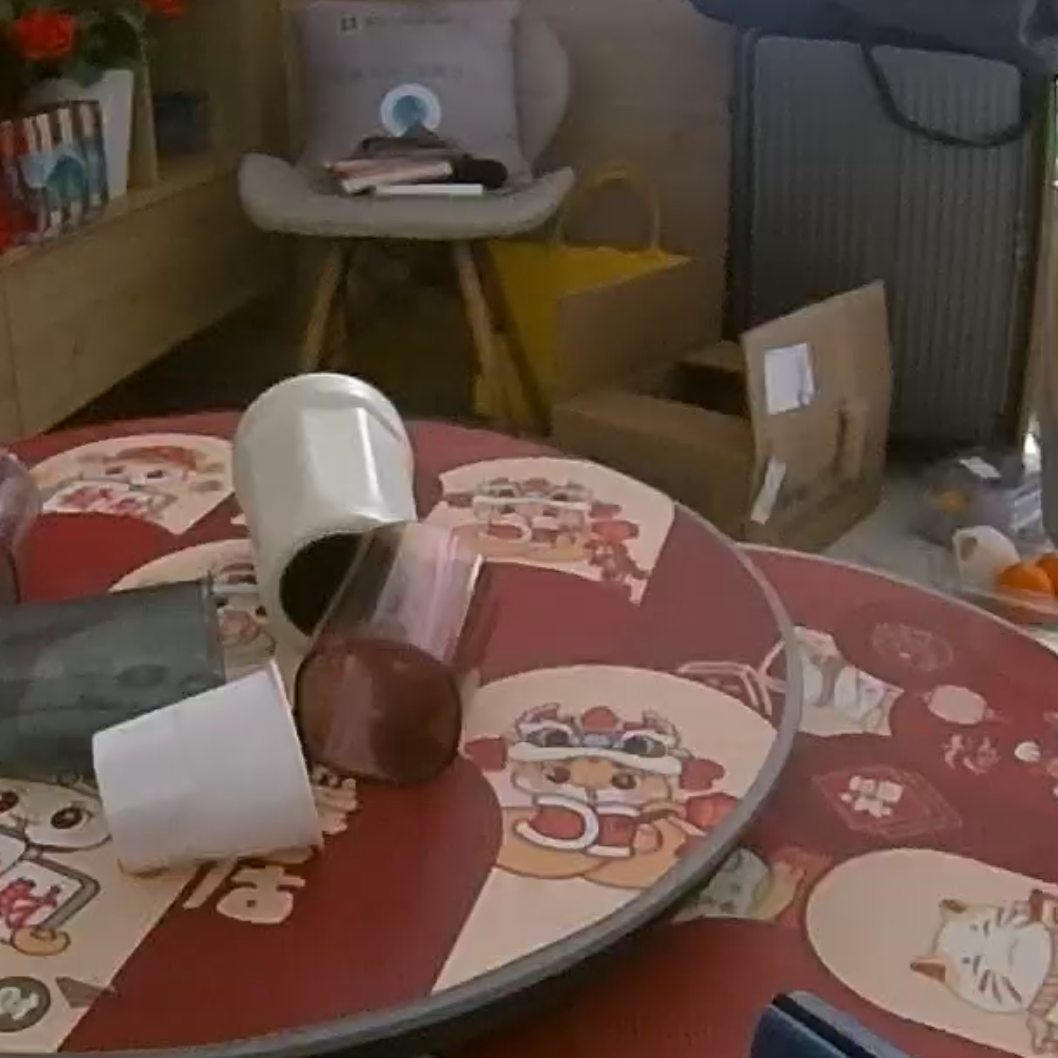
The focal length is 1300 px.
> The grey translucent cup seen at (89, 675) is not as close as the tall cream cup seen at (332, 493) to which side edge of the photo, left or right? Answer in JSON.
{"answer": "right"}
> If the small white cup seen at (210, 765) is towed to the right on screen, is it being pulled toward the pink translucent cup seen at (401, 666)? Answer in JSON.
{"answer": "yes"}
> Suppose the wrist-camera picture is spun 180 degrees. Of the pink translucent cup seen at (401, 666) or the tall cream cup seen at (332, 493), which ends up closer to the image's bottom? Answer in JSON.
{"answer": "the tall cream cup"}
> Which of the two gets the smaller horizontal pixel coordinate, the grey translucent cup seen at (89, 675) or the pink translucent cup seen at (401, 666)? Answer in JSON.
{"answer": "the grey translucent cup"}
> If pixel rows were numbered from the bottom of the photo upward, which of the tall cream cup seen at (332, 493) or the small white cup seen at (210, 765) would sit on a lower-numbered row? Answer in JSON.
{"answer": "the small white cup"}
